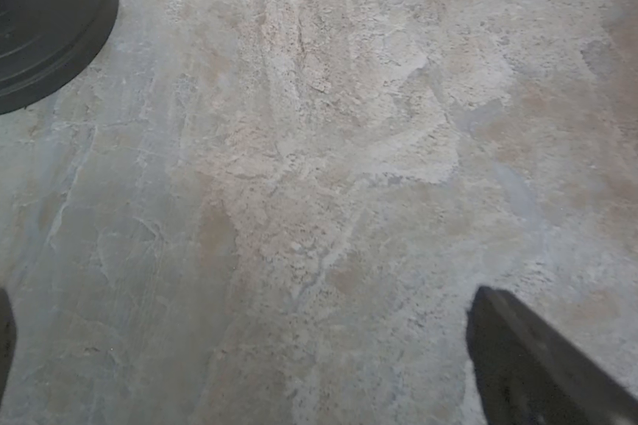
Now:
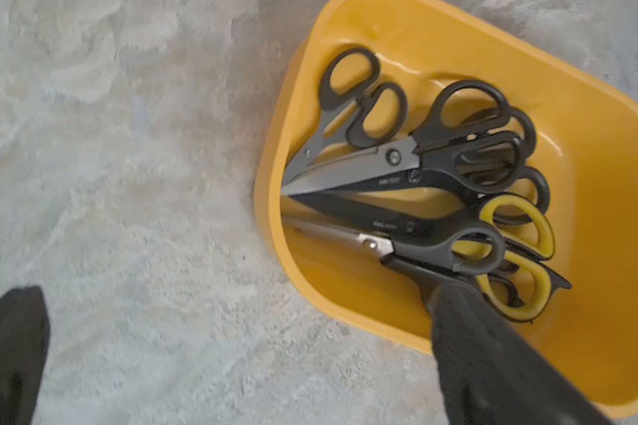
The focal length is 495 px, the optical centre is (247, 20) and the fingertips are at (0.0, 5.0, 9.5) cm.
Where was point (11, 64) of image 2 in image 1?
[316, 145]
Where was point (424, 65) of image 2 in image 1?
out of view
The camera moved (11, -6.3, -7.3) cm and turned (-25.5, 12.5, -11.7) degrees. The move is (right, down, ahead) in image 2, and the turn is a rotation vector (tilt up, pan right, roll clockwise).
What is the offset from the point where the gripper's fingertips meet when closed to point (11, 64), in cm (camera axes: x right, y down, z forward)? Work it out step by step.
Match in image 1: (316, 145)
Lens distortion: small
Without the rotation = (316, 145) rotated by (25.5, -12.5, 11.7) degrees = (203, -78)
Disparity in x = 203 − 11 = 192 px
Pixels from centre = 203 − 247 = -44 px
Depth = (focal length × move right − pixels from centre × move ahead) / disparity = (495 × 11 − (-44) × (-7.3)) / 192 = (5445 − 321.2) / 192 = 5123.8 / 192 = 26.7 cm
Right of the camera ≈ -12.7 cm
Down from the camera ≈ 2.2 cm
Offset = (right, down, depth) − fingertips = (-12.7, 2.2, 26.7) − (0.0, 5.0, 9.5) = (-12.7, -2.8, 17.2) cm
Would closing now pinch that exact spot? no
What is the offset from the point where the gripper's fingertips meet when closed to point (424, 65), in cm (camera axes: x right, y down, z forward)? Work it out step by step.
Match in image 1: out of view, so can't triangulate
Estimated depth ≈ 32.1 cm
Right of the camera ≈ 11.5 cm
Down from the camera ≈ 2.7 cm
Offset = (right, down, depth) − fingertips = (11.5, 2.7, 32.1) − (0.0, 5.0, 9.5) = (11.5, -2.3, 22.6) cm
Would closing now pinch that exact spot? no
